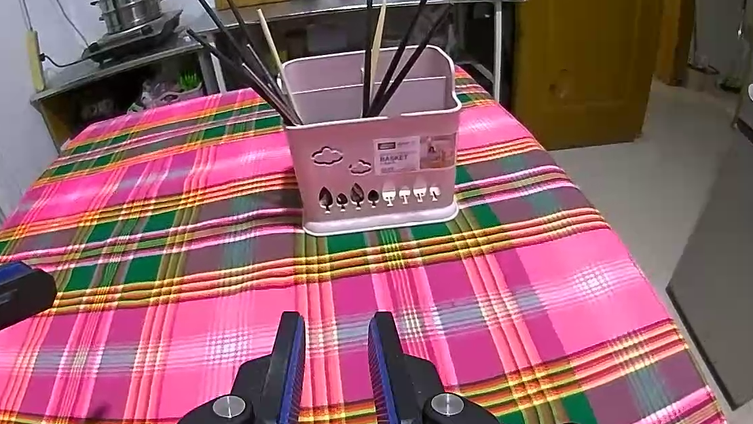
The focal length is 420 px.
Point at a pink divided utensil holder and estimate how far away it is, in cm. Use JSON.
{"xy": [386, 172], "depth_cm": 35.3}
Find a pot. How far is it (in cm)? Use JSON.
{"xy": [130, 3], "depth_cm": 125.2}
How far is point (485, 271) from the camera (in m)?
0.326
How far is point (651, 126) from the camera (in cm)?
182.4
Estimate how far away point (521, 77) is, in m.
1.486
